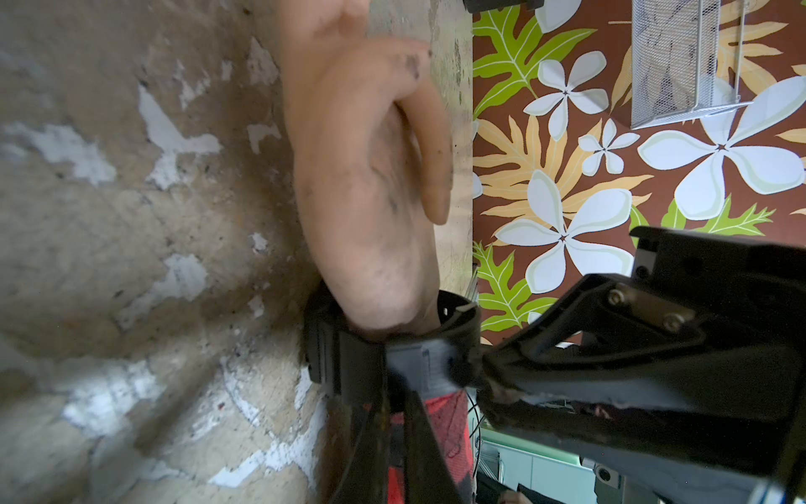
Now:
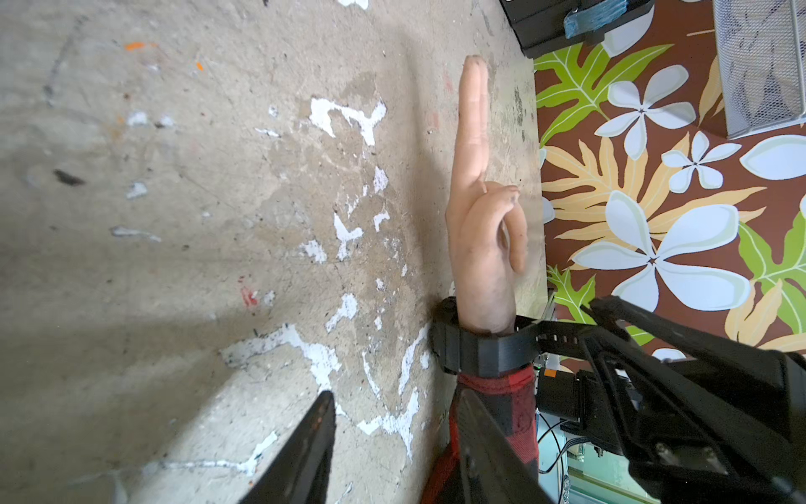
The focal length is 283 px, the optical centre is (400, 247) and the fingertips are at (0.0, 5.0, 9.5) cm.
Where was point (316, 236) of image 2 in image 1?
[75, 119]
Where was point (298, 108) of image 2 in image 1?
out of view
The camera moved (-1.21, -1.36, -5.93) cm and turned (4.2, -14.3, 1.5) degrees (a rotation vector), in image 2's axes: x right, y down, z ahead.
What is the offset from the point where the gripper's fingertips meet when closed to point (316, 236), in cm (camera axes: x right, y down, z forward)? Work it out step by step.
Match in image 1: (75, 119)
Lens distortion: small
With the camera's turn undone = (75, 119) rotated by (-4.2, 14.3, -1.5) degrees = (208, 172)
Parallax in x = 208 - 316 = -108 px
Pixels from centre = 208 - 400 = -192 px
Depth = (focal length * move right - pixels from centre * move ahead) / parallax = (283 * (-1.21) - (-192) * (-5.93)) / (-108) = (-342.43 - 1138.56) / (-108) = -1480.99 / (-108) = 13.7 cm
Right of the camera = (x - centre x) * depth / focal length = (316 - 400) * 13.7 / 283 = -4.1 cm
Down from the camera = (y - centre y) * depth / focal length = (236 - 247) * 13.7 / 283 = -0.5 cm
From the fingertips = (right, down, depth) - fingertips = (-4.1, -0.5, 13.7) - (0.0, 5.0, 9.5) = (-4.1, -5.5, 4.2) cm
Between the fingers? no
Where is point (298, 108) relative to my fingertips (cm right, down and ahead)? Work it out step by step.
Match in image 1: out of view, so can't triangulate
Estimated depth: about 13.0 cm
Right of the camera: about -4.7 cm
Down from the camera: about -6.0 cm
From the fingertips = (right, down, depth) - fingertips = (-4.7, -6.0, 13.0) - (0.0, 5.0, 9.5) = (-4.7, -11.0, 3.5) cm
Between the fingers? no
